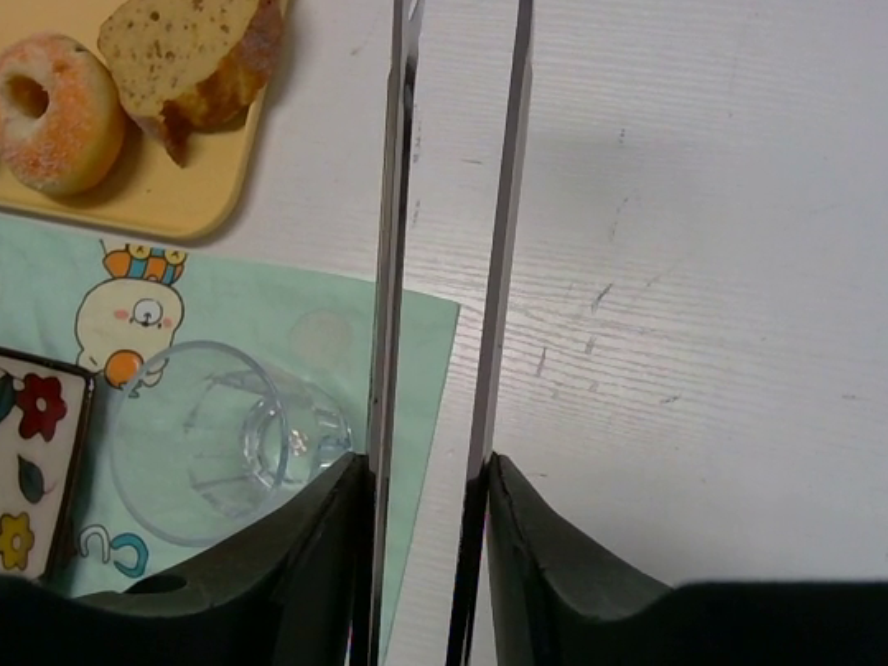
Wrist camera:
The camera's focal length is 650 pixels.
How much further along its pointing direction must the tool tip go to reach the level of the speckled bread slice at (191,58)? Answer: Approx. 0.272 meters
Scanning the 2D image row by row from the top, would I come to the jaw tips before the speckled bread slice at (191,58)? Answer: No
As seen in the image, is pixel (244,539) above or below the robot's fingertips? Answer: Below
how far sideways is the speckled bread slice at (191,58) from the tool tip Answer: Left by 0.135 meters
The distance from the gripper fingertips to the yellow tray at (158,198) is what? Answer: Approx. 0.310 meters
